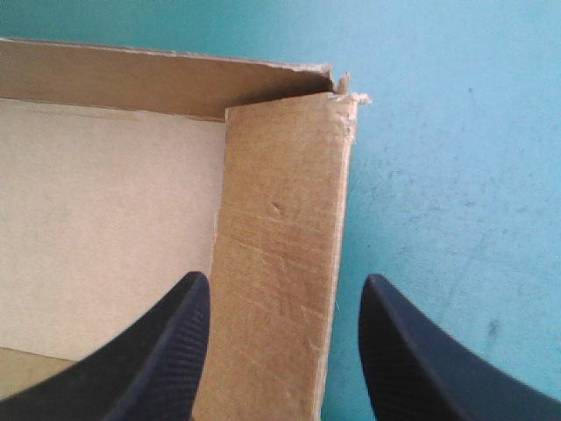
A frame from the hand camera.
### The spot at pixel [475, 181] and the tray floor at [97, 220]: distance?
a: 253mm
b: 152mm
a

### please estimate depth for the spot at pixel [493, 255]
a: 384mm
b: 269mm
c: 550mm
b

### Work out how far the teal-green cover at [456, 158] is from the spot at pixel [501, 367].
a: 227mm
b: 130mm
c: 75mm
b

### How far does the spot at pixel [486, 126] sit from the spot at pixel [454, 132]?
19mm

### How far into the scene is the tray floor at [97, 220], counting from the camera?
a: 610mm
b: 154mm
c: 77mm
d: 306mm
d

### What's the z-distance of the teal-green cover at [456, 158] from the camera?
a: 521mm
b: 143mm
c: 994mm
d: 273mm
d

